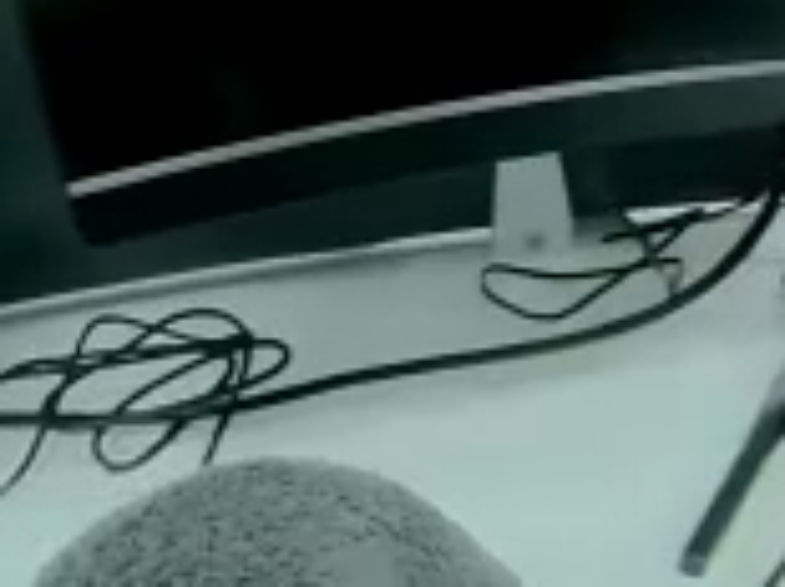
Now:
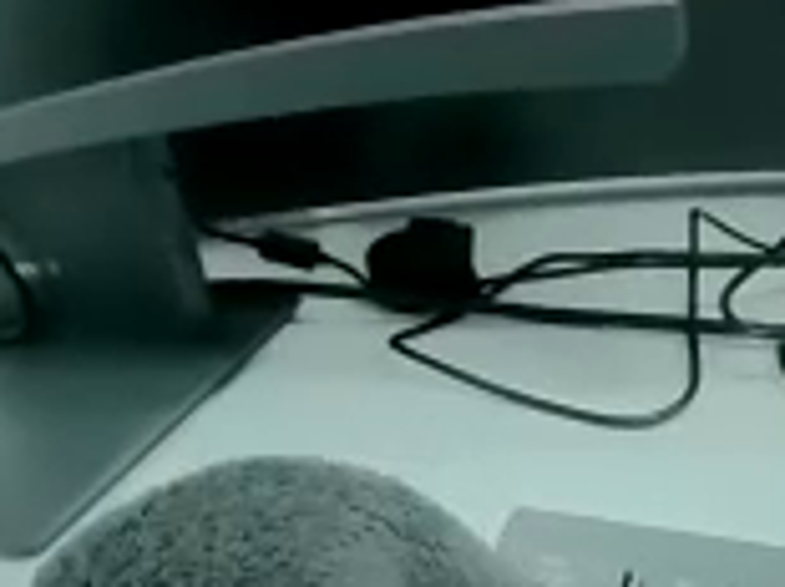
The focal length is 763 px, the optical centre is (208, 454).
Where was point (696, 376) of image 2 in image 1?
[27, 465]
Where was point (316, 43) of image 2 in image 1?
out of view
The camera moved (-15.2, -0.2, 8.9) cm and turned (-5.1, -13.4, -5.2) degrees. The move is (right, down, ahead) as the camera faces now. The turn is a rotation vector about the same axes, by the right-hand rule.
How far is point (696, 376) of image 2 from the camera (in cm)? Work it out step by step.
Same point in image 1: (27, 465)
Lens distortion: too large to triangulate
Estimated depth ≈ 22.2 cm
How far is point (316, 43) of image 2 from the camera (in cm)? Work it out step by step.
Same point in image 1: out of view, so can't triangulate
Estimated depth ≈ 15.8 cm
